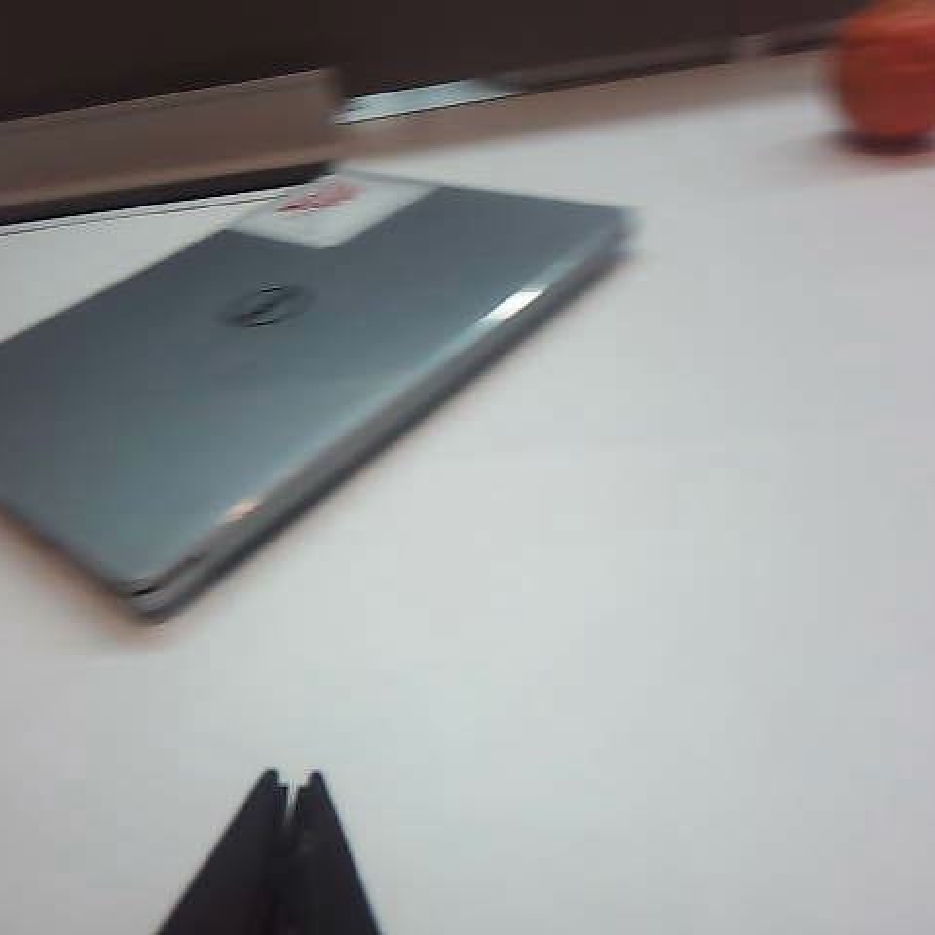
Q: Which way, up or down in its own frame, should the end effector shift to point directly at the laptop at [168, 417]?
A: down
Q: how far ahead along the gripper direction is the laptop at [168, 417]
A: 26.2 centimeters
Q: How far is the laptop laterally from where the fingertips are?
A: 8.4 centimeters to the left
